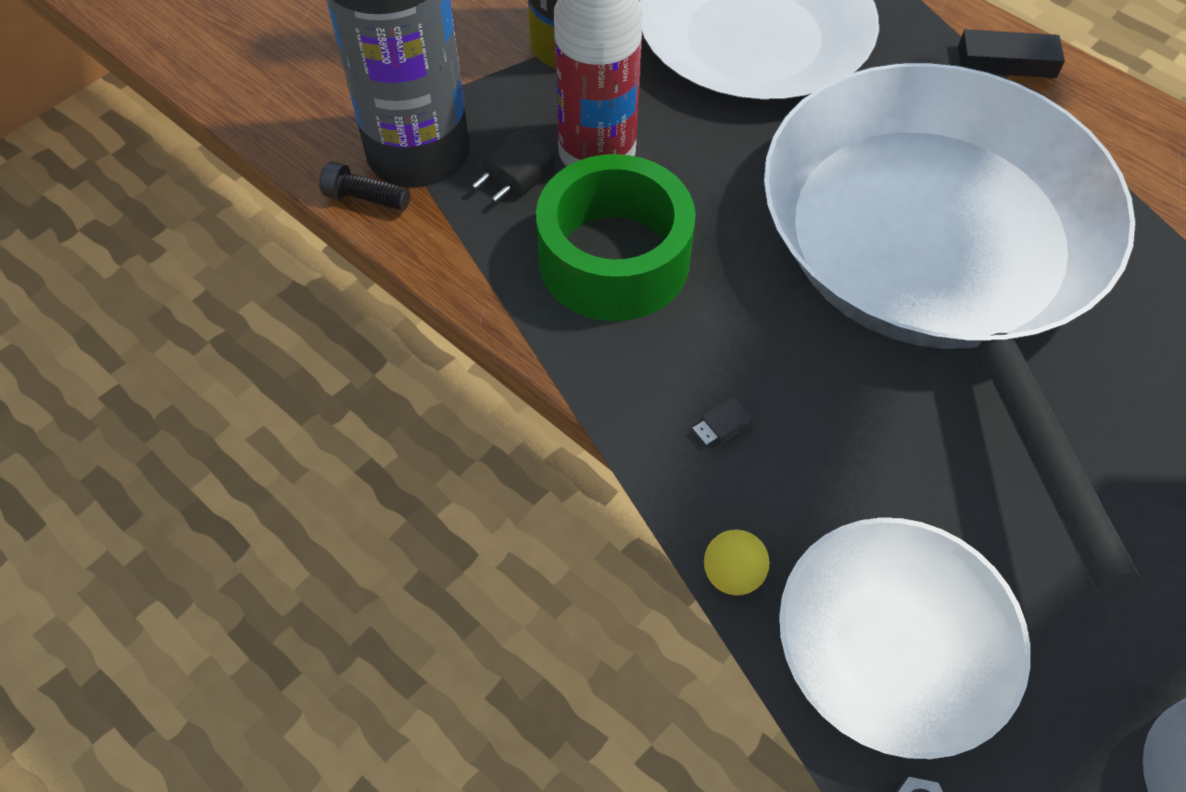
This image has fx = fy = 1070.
Tell me the distance from the viewpoint to the bolt at (360,187).
A) 744 mm
B) 2047 mm
C) 1234 mm
=> A
Estimate the camera's range to the block at (1012,53).
A) 817 mm
B) 489 mm
=> A
Can you tell how far pixel (389,51) is from the camera?
A) 5988 mm
B) 2875 mm
C) 662 mm
D) 1380 mm
=> C
Check which of the pan at (962,238) and pixel (715,655) is farther from the camera.
A) pixel (715,655)
B) the pan at (962,238)
=> A
